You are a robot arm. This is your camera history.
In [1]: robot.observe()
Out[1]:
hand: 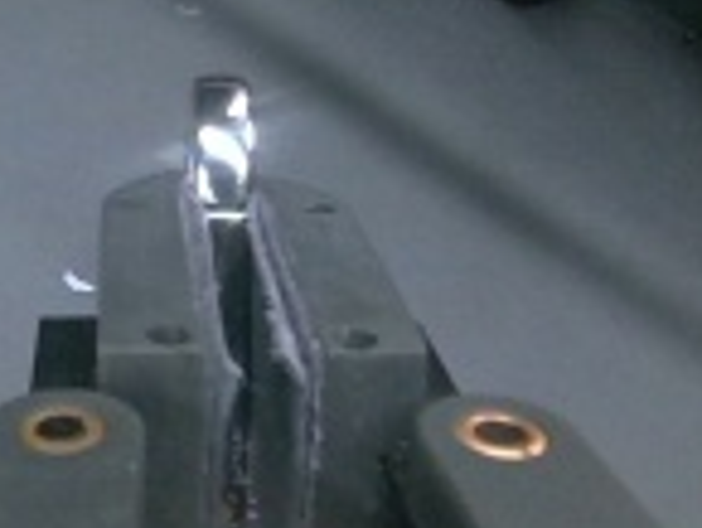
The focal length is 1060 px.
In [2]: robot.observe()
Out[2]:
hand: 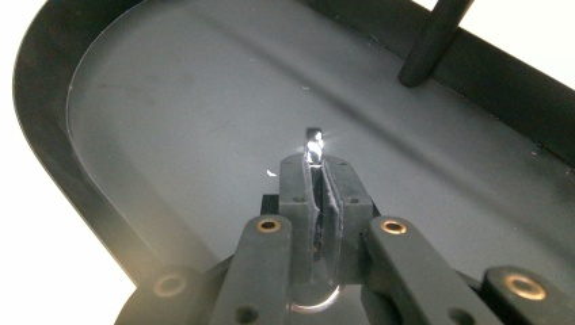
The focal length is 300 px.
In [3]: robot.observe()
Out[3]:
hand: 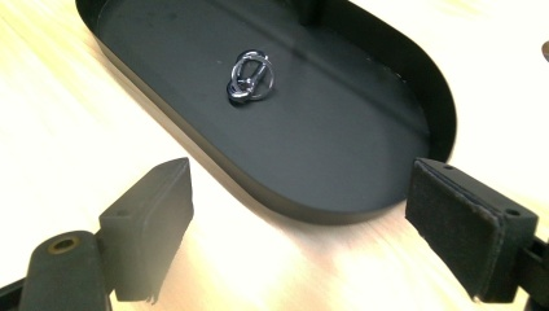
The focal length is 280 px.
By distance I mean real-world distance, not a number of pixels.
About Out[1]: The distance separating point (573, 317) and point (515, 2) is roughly five centimetres.
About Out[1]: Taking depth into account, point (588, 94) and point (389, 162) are three centimetres apart.
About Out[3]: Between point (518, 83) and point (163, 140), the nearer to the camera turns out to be point (163, 140).
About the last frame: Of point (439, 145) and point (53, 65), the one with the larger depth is point (53, 65).
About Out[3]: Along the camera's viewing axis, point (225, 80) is twenty-one centimetres out.
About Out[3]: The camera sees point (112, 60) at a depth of twenty-one centimetres.
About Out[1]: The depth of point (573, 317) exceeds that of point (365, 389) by eight centimetres.
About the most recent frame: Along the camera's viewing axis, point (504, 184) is eighteen centimetres out.
